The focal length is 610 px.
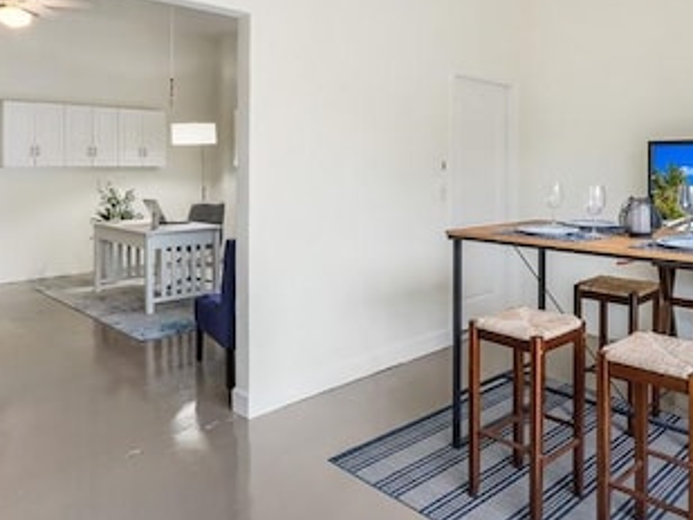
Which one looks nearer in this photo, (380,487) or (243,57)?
(380,487)

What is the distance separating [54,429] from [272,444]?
1147mm

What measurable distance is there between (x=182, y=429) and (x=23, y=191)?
534cm

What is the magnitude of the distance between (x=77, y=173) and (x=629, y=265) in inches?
259

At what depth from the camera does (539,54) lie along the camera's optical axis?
4750mm

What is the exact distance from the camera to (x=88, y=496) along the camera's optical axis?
9.17 ft

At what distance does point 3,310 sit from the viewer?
6.19 meters

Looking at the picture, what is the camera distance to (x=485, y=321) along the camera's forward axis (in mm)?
2496

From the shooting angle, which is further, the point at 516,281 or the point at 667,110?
the point at 516,281

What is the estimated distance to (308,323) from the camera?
12.2 ft

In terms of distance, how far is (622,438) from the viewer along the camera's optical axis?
2.95m

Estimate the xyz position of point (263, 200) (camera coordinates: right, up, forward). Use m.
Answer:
(-0.43, 0.35, 3.40)

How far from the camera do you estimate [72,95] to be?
7671mm

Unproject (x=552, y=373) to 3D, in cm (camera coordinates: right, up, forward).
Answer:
(134, -71, 386)

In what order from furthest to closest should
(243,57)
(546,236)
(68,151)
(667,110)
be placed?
1. (68,151)
2. (667,110)
3. (243,57)
4. (546,236)

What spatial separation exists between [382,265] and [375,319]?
355 mm

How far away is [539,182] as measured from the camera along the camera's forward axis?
4874 millimetres

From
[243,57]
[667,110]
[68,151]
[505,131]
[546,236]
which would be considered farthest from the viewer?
[68,151]

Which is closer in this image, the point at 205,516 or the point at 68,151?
the point at 205,516

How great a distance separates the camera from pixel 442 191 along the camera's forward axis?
14.6 feet

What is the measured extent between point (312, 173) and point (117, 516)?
189cm

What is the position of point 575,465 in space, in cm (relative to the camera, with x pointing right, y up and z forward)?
(95, -82, 249)

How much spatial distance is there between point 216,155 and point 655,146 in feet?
21.3
